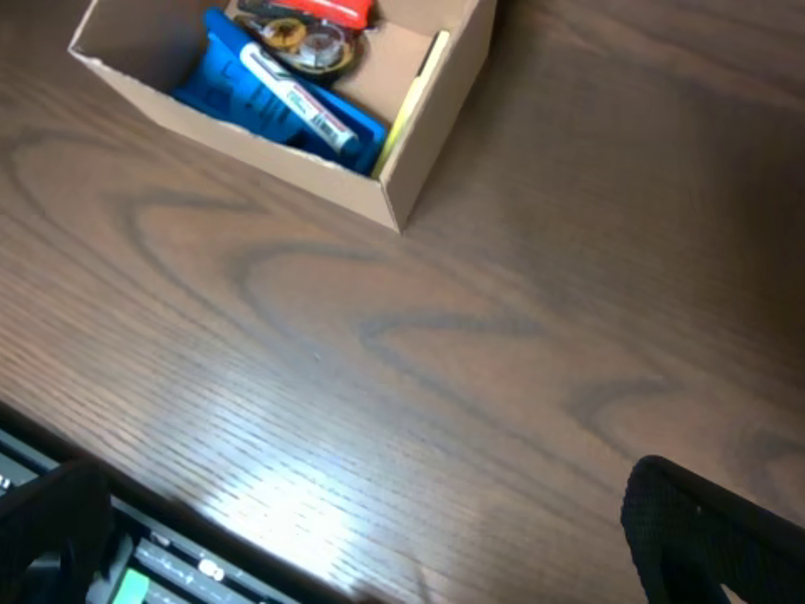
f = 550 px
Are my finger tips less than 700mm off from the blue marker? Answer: yes
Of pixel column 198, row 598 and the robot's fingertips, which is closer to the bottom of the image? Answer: Pixel column 198, row 598.
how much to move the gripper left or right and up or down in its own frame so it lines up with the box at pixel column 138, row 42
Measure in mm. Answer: Left by 140mm; up by 77mm.
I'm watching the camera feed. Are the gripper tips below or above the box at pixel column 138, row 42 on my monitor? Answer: Below.
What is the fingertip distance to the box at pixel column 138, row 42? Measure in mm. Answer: Approximately 335mm.
